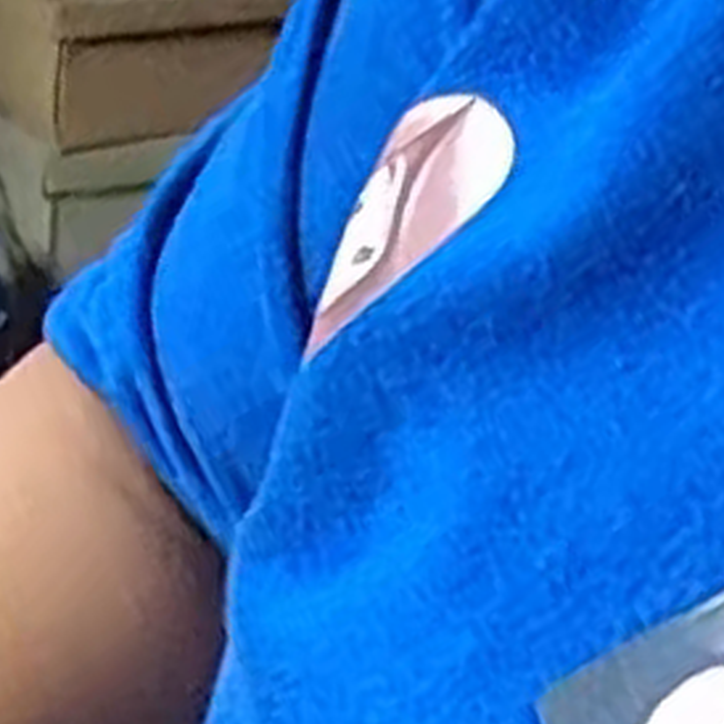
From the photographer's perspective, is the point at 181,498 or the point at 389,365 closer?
the point at 389,365

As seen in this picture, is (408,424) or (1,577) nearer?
(408,424)

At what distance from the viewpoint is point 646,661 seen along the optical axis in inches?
7.02

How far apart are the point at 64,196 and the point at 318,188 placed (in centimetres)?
89.5

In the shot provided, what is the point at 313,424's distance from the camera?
0.204 metres

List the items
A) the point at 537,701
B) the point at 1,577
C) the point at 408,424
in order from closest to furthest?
the point at 537,701, the point at 408,424, the point at 1,577

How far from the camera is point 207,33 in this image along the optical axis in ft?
3.776

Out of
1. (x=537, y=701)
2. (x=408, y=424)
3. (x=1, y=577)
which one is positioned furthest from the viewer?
(x=1, y=577)

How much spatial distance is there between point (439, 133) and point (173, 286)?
0.103 metres

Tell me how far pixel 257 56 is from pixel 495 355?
101.5cm

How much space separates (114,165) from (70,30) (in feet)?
0.341

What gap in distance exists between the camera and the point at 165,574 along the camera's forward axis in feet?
1.032

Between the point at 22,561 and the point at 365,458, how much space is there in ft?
0.429

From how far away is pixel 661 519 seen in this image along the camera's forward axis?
0.184 m

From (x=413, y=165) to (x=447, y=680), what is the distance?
0.071 m

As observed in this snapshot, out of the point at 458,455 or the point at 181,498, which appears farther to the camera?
the point at 181,498

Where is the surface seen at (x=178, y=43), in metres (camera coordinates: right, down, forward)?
(-0.125, -0.217, 1.140)

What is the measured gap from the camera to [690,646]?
0.177m

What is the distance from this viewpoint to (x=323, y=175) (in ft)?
0.889

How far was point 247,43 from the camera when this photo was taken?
1.175 metres

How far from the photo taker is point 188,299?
1.016ft

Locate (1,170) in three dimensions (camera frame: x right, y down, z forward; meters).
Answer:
(-0.245, -0.130, 1.132)

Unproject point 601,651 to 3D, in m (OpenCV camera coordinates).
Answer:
(0.025, 0.030, 0.181)
